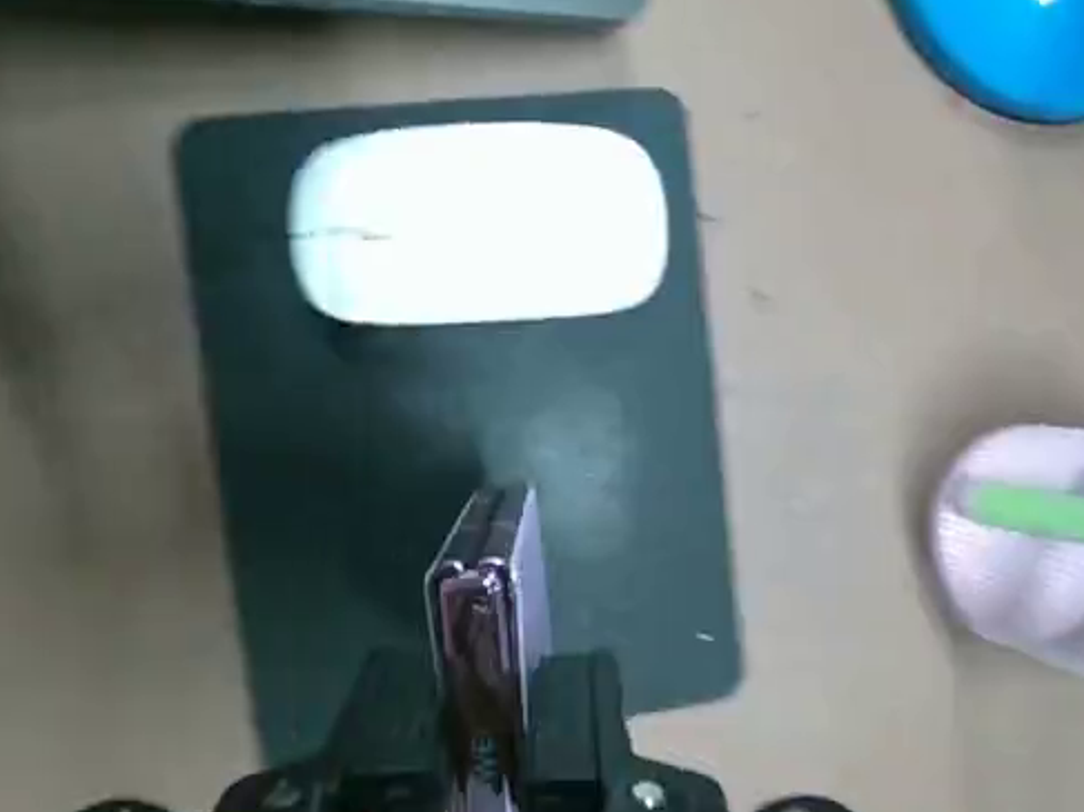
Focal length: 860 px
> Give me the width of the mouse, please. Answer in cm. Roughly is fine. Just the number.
6
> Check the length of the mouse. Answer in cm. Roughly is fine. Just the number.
11
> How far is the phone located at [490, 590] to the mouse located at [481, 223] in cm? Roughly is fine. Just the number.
15
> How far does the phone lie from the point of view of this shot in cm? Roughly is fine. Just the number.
13
